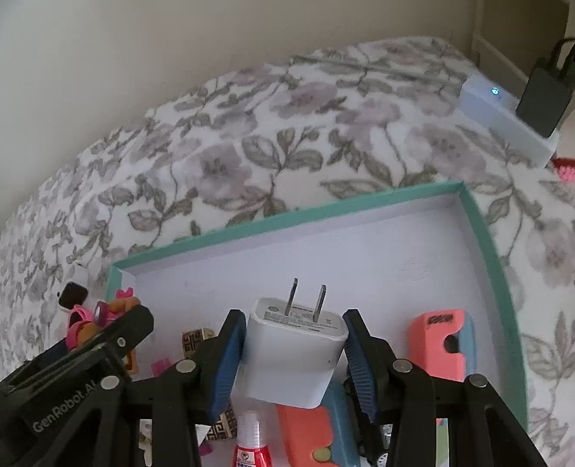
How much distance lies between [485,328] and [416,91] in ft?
0.777

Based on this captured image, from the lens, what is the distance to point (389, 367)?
2.86 inches

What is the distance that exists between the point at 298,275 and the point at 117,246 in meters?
0.202

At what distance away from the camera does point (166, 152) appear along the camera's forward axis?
28.5cm

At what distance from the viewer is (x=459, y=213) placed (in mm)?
157

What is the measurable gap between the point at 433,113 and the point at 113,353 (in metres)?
0.304

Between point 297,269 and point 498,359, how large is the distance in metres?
0.154

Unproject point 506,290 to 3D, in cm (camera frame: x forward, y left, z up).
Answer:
(11.2, -12.7, -3.1)

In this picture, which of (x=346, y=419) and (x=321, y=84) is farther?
(x=321, y=84)

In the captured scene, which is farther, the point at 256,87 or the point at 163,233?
the point at 256,87

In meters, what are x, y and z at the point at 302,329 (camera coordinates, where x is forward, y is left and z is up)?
(0.098, -0.006, -0.037)

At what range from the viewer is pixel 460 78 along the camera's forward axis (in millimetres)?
228

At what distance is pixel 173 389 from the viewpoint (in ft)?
0.203

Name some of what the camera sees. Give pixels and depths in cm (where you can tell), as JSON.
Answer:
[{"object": "white plug adapter", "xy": [295, 352], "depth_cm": 9.8}, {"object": "red bottle", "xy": [252, 462], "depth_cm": 11.1}, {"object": "black block", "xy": [544, 101]}]

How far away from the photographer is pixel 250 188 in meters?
0.224

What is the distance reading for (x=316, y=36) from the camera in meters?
0.320

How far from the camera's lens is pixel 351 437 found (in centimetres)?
11.0
